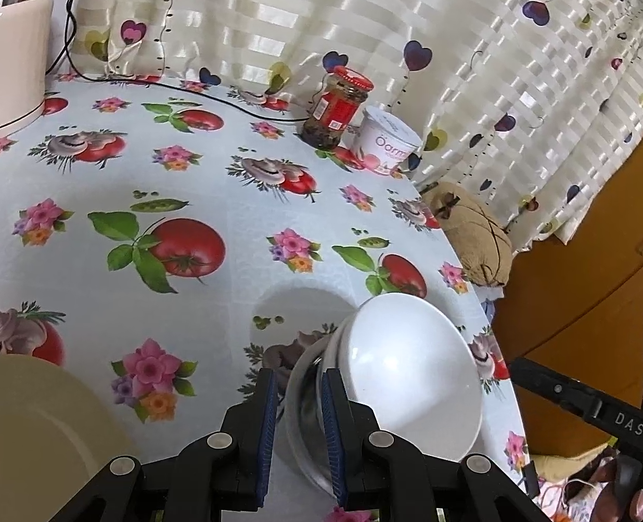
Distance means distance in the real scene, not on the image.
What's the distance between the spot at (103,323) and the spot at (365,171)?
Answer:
0.448 m.
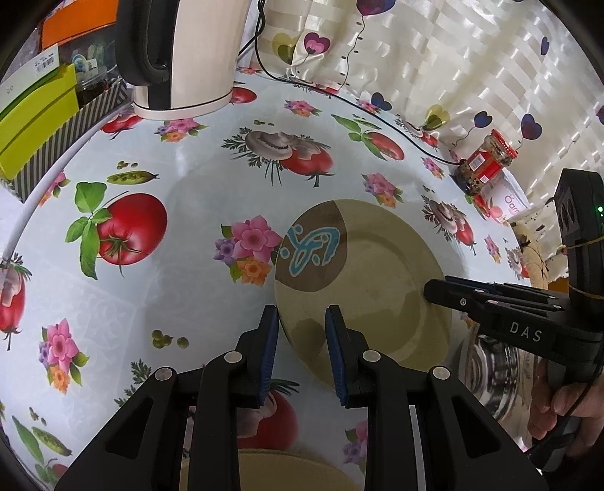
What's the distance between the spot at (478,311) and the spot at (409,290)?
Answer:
0.068 m.
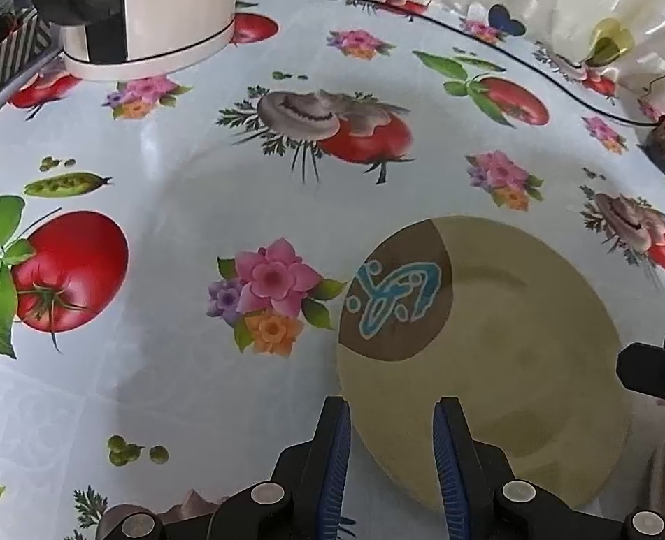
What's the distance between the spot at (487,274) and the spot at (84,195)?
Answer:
0.213 m.
